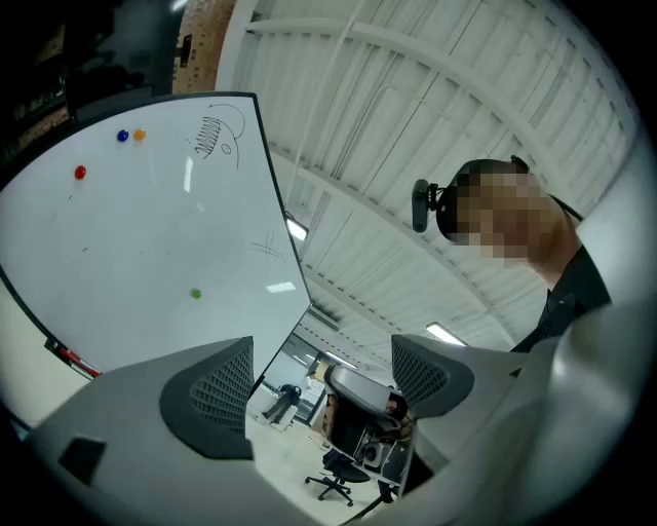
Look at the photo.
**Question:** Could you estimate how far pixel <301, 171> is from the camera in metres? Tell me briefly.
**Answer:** Approximately 1.61 meters.

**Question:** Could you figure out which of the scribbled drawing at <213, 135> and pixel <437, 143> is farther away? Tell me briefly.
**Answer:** Pixel <437, 143>, I'd say.

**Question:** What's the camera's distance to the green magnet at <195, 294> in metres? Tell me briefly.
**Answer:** The camera is 0.41 meters from the green magnet at <195, 294>.

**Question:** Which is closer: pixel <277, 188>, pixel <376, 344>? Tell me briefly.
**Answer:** Pixel <277, 188> is the nearer one.

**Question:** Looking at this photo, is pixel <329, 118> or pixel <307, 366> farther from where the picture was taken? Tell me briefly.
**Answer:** That's pixel <307, 366>.

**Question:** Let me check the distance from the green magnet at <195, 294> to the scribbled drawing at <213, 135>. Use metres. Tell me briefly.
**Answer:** I get 0.51 meters.

